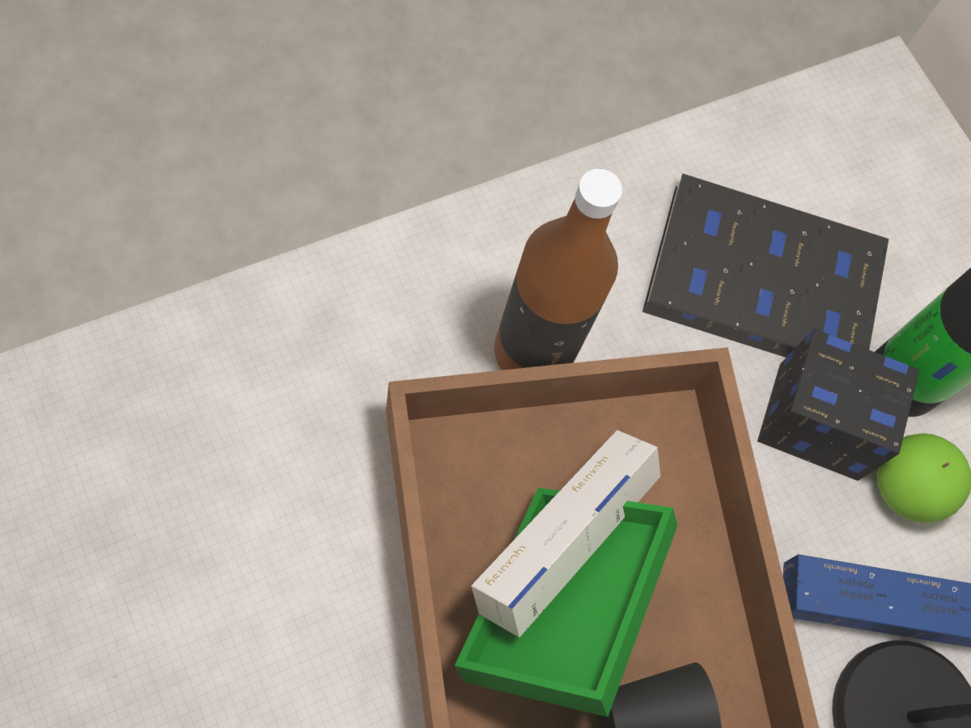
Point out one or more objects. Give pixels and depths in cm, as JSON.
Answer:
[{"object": "book", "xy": [763, 270], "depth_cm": 111.2}, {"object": "tray", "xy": [578, 620], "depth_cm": 92.6}]

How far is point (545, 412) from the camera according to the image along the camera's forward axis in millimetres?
1059

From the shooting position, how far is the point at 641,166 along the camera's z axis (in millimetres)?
1169

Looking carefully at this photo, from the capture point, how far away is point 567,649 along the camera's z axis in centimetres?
90.9

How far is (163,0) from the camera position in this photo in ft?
6.498

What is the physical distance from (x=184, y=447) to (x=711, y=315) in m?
0.494

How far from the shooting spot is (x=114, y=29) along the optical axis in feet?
6.393

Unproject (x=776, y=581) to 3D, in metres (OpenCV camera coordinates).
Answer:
(0.238, 0.178, 0.951)

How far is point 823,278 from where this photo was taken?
3.661 ft

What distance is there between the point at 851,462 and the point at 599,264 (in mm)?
336

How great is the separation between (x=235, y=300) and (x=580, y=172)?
0.362 meters

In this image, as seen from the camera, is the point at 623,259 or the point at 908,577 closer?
the point at 908,577

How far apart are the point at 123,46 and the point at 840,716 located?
155.6 cm

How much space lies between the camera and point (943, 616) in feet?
3.266

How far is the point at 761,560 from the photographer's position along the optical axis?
962 mm

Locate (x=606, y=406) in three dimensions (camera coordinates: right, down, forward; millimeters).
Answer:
(111, 39, 1067)

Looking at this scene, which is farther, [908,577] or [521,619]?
[908,577]
